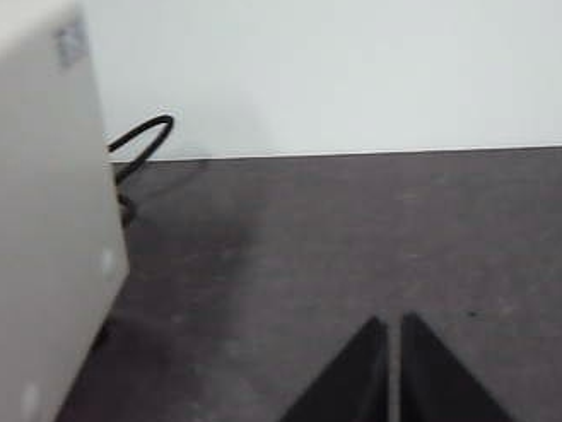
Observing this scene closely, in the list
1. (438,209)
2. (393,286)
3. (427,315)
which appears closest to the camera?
(427,315)

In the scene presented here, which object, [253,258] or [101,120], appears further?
[253,258]

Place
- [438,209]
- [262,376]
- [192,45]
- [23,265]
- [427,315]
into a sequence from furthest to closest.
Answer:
1. [192,45]
2. [438,209]
3. [427,315]
4. [262,376]
5. [23,265]

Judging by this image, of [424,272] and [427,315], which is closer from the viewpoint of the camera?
[427,315]

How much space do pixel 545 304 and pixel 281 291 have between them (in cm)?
17.5

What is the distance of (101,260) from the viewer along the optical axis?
0.455 metres

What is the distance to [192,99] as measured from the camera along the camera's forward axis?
2.389 ft

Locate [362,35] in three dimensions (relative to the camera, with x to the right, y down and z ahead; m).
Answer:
(0.073, -0.160, 0.687)

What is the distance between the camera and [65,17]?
1.334 ft

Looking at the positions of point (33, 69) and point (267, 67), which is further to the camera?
point (267, 67)

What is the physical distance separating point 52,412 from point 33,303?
54 millimetres

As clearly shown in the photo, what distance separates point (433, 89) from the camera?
70.4 centimetres

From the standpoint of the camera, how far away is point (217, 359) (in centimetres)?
46.5

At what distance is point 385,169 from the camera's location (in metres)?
0.702

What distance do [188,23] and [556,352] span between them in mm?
434

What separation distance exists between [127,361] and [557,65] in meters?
0.460

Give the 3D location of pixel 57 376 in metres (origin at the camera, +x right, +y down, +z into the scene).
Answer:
(-0.102, 0.076, 0.385)

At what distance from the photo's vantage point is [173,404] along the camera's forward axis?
16.96 inches

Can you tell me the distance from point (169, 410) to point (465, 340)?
17.2 centimetres

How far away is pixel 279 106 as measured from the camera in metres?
0.724

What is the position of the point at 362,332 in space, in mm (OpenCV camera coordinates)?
(12, 18, 114)

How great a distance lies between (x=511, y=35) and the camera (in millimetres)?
676

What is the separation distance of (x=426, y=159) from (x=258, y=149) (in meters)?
0.161
